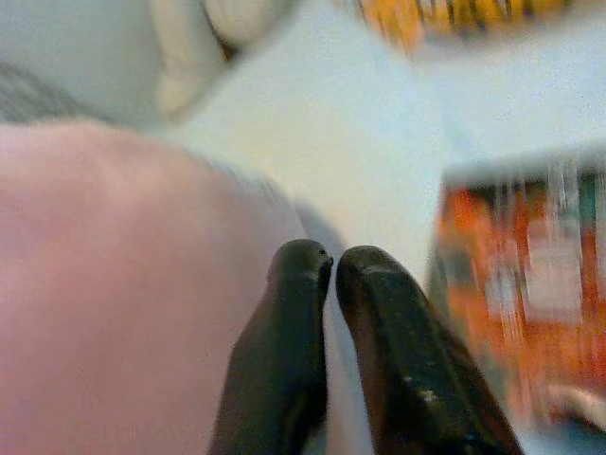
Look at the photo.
Depth estimate for pixel x=573, y=173, please. Report lengths in mm. Reply in plain English.
=> Pixel x=573, y=173 has a depth from the camera of 228 mm.
how far pixel x=383, y=222 from pixel x=287, y=286
Report lengths in mm. Reply in plain English.
=> Pixel x=287, y=286 lies at a distance from pixel x=383, y=222 of about 255 mm.
Which one is deeper in the image, pixel x=409, y=282 or pixel x=553, y=361? Reply in plain English.
=> Given pixel x=553, y=361 and pixel x=409, y=282, the farther one from the lens is pixel x=553, y=361.
Need to know the nearer one: pixel x=524, y=189 or pixel x=383, y=222. Reply in plain English.
=> Measured from the camera, the closer of pixel x=524, y=189 and pixel x=383, y=222 is pixel x=524, y=189.
Depth reading at pixel x=287, y=286? Report lengths in mm. Reply in plain English.
=> The estimated depth of pixel x=287, y=286 from the camera is 73 mm.
